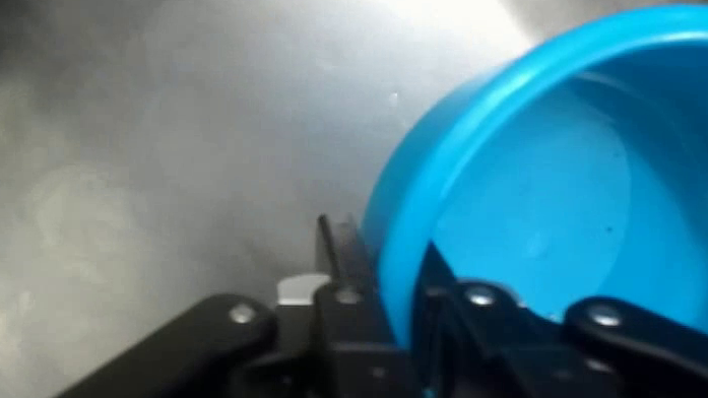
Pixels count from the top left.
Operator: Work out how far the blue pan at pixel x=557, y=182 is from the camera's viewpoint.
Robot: 7.6 inches, roughly.
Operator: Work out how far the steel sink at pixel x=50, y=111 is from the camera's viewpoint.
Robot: 12.1 inches, roughly.
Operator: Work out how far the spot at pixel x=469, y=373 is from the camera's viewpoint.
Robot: 4.8 inches, roughly.
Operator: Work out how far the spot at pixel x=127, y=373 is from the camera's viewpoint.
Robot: 4.0 inches, roughly.
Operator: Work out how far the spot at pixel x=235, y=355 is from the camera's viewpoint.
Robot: 4.3 inches, roughly.
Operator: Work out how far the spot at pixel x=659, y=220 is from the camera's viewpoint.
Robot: 7.9 inches, roughly.
